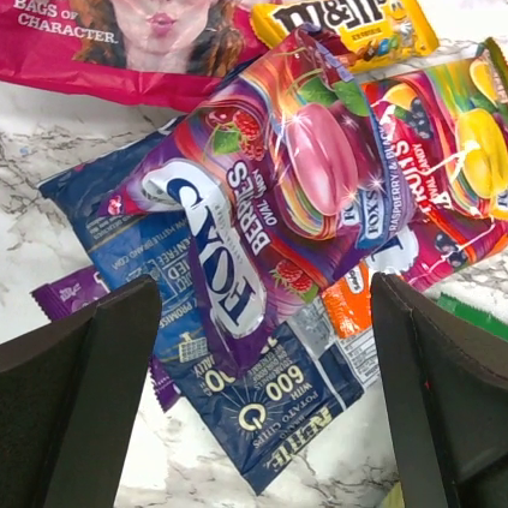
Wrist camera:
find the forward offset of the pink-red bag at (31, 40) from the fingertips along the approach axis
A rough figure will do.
Measured along the approach axis, the fingertips are short of the pink-red bag at (31, 40) by 134 mm.
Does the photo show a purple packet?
Yes.
